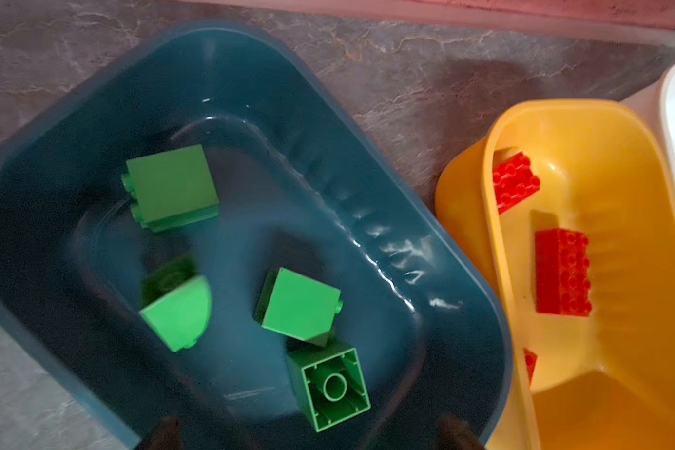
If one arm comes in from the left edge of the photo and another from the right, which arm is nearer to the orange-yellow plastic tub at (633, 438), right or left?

right

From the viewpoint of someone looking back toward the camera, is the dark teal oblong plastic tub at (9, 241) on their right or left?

right

